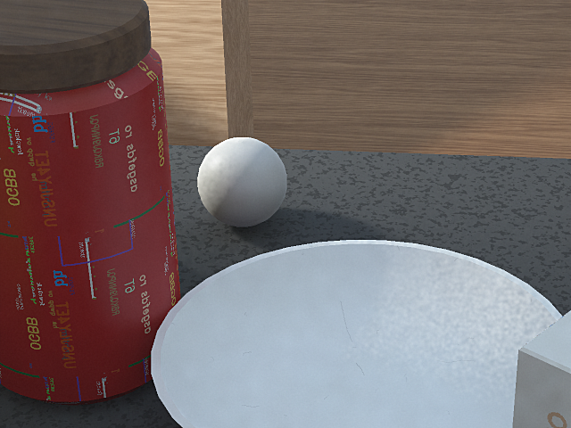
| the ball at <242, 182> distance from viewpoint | 19.6 inches |
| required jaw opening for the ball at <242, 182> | 1.4 inches |
